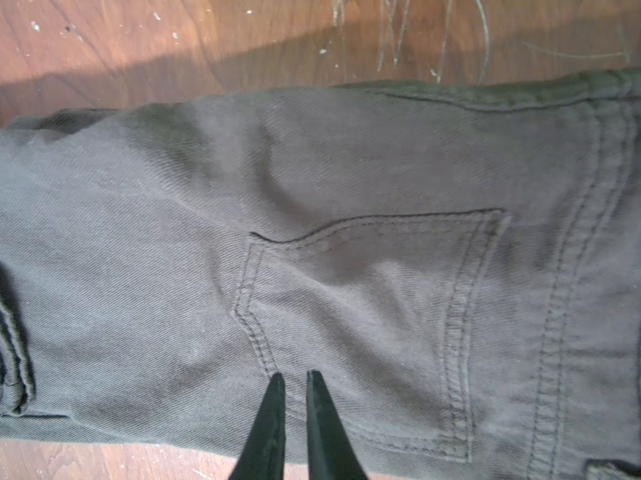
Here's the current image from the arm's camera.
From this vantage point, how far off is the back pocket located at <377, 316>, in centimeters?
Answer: That's 13.5cm.
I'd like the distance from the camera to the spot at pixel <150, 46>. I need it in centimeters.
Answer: Roughly 13.8cm from the viewpoint.
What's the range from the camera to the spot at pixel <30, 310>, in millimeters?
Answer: Roughly 157mm.
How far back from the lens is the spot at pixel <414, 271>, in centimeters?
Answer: Estimated at 12.8cm.
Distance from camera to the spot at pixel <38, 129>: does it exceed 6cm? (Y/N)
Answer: Y
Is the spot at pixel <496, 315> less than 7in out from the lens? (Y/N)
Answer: Y
